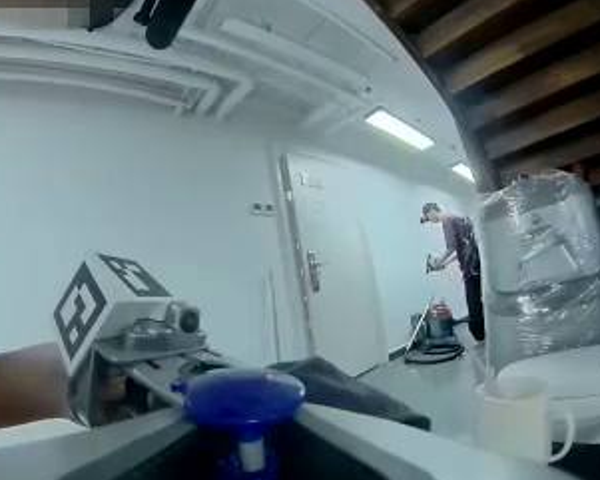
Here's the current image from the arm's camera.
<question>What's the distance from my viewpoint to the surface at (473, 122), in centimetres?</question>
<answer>Approximately 176.0cm</answer>
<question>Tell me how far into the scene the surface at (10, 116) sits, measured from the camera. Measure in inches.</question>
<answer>Approximately 50.8in</answer>
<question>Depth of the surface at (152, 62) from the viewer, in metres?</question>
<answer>Approximately 1.668m</answer>
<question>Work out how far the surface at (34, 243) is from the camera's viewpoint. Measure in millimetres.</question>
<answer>Approximately 1270mm</answer>
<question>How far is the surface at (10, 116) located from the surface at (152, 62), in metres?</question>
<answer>Approximately 0.974m</answer>
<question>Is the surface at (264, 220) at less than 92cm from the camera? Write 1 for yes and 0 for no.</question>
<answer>0</answer>
